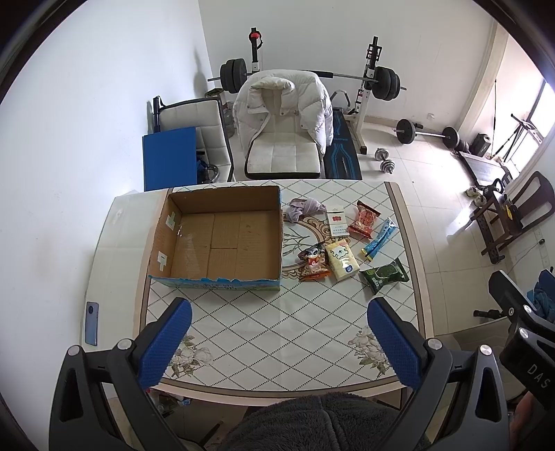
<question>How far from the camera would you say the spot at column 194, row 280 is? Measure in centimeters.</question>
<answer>44.7</answer>
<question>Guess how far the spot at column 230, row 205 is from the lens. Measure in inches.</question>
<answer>24.3</answer>
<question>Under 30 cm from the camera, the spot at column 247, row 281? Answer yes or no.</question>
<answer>no</answer>
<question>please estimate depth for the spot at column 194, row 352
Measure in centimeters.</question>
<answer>46.2</answer>
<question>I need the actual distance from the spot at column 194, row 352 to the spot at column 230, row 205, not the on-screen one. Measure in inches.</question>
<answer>17.0</answer>
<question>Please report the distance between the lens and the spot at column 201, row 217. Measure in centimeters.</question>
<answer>64.1</answer>
